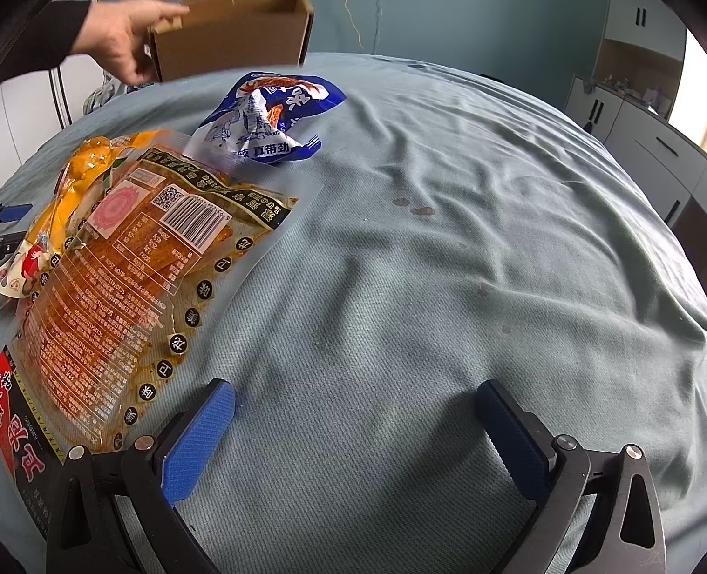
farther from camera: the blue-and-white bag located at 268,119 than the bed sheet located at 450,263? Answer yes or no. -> Yes.
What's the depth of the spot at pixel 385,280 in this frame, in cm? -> Looks like 14.0 cm.
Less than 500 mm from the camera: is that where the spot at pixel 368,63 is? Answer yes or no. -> No.
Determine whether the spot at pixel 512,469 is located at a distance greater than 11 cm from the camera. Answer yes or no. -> No.
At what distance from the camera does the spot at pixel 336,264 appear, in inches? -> It's roughly 5.7 in from the lens.
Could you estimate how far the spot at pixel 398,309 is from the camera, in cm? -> Somewhere near 13.0 cm.
